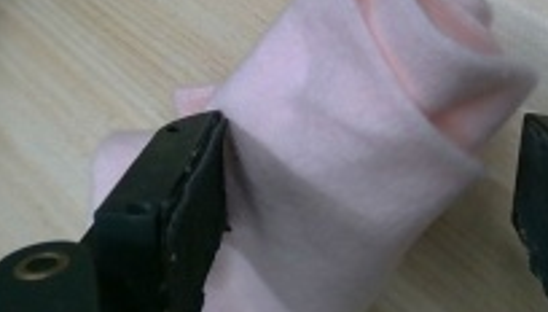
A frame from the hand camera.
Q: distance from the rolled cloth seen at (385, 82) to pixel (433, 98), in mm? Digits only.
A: 7
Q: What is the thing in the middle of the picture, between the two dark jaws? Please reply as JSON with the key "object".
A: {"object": "folded pink cloth"}
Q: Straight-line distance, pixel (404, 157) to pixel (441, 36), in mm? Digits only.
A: 18
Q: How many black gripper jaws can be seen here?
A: Two black gripper jaws can be seen.
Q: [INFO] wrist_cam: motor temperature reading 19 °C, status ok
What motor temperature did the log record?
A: 19 °C
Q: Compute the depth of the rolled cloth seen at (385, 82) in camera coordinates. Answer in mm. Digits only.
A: 81
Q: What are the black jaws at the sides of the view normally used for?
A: They are normally used for gripping and picking up objects.
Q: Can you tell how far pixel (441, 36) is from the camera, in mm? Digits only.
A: 77
